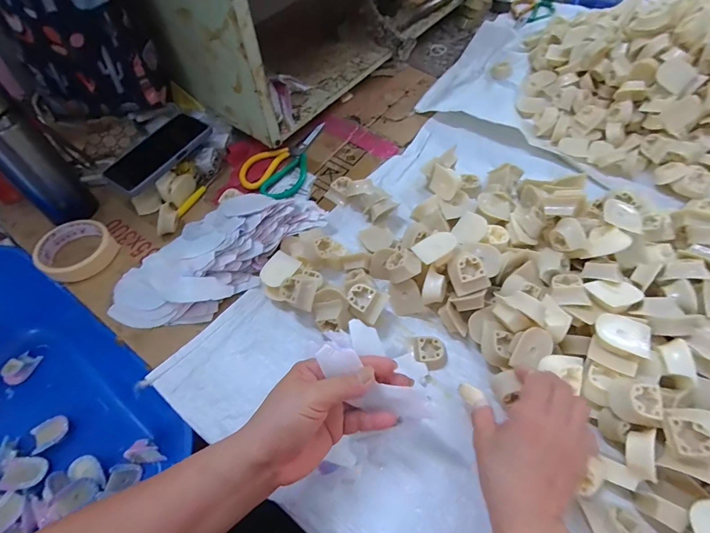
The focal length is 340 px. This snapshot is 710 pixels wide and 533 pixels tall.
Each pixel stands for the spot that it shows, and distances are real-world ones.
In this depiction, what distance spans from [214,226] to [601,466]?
0.511 metres

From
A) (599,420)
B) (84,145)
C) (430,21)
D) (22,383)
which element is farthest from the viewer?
(430,21)

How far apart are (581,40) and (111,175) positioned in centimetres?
83.2

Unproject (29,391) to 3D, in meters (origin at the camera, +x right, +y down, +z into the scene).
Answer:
(-0.598, 0.231, 0.629)

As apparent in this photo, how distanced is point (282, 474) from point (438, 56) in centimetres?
83.9

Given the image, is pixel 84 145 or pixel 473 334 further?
pixel 84 145

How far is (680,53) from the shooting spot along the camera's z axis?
51.5 centimetres

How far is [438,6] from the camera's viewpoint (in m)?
0.736

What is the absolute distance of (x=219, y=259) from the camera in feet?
1.453

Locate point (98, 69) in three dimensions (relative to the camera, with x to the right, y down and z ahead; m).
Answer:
(-0.340, -0.262, 0.454)

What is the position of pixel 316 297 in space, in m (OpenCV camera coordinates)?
(-0.047, 0.037, 0.413)

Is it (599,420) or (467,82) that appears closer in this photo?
(599,420)

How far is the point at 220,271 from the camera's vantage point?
446 mm

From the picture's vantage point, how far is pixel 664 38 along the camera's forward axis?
1.726 feet

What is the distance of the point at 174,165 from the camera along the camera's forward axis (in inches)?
20.65

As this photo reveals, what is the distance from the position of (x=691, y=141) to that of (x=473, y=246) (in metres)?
0.416

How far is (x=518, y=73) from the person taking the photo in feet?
2.301

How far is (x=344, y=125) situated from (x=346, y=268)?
0.321 meters

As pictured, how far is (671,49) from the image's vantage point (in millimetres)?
524

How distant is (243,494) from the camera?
0.253 metres

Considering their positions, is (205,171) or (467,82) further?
(467,82)

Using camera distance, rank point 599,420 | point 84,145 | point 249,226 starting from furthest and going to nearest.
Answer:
1. point 84,145
2. point 249,226
3. point 599,420

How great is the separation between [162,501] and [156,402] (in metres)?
0.459
